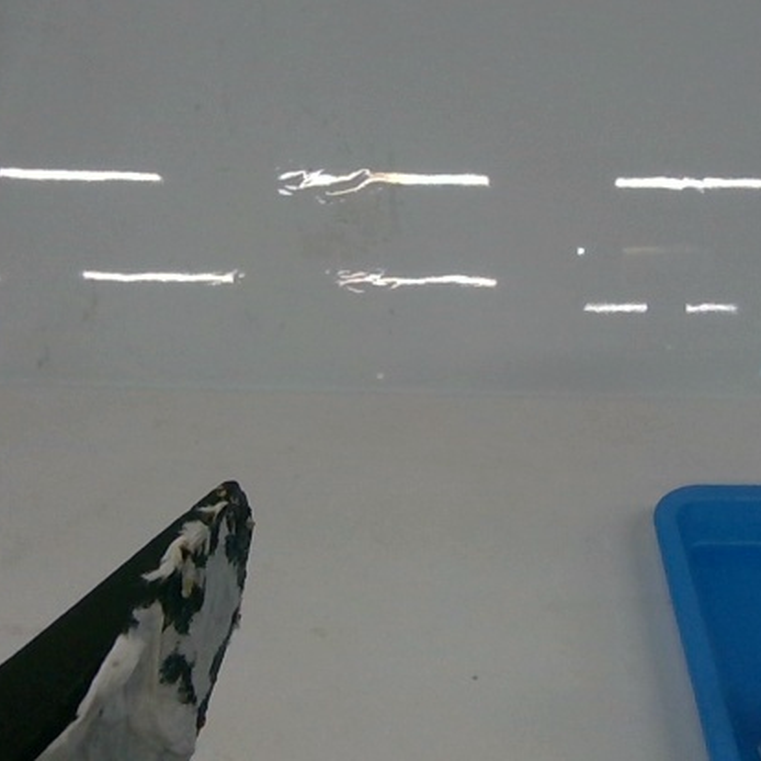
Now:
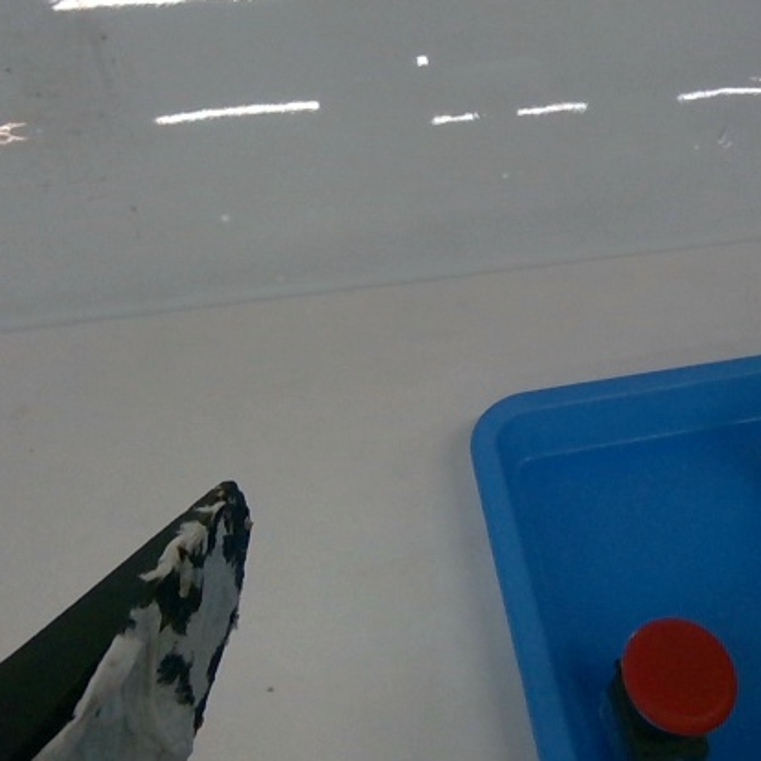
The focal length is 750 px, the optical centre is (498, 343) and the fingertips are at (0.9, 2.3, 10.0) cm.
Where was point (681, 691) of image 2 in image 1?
out of view
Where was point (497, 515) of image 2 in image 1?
[676, 573]
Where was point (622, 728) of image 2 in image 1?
out of view
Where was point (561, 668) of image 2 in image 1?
[729, 703]
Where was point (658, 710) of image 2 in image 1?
out of view
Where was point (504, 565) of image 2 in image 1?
[682, 611]
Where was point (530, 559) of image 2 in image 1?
[702, 614]
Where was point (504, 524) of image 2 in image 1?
[683, 580]
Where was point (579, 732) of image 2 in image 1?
[742, 755]
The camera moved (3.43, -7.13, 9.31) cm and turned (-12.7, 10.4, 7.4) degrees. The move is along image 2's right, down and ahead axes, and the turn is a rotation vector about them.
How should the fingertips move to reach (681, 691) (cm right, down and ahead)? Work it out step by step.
Match in image 1: out of view, so can't triangulate
Estimated depth ~ 24.6 cm
Right of the camera = (x - centre x) * depth / focal length = (681 - 498) * 24.6 / 750 = 6.0 cm
Down from the camera = (y - centre y) * depth / focal length = (691 - 343) * 24.6 / 750 = 11.4 cm
From the fingertips = (right, down, depth) - fingertips = (6.0, 11.4, 24.6) - (0.9, 2.3, 10.0) = (5.1, 9.1, 14.6) cm
Would the fingertips close on that exact spot? no
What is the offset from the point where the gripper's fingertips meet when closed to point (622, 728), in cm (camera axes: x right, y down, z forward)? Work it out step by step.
Match in image 1: out of view, so can't triangulate
Estimated depth ~ 27.5 cm
Right of the camera = (x - centre x) * depth / focal length = (622 - 498) * 27.5 / 750 = 4.5 cm
Down from the camera = (y - centre y) * depth / focal length = (728 - 343) * 27.5 / 750 = 14.1 cm
From the fingertips = (right, down, depth) - fingertips = (4.5, 14.1, 27.5) - (0.9, 2.3, 10.0) = (3.6, 11.8, 17.5) cm
Would the fingertips close on that exact spot? no
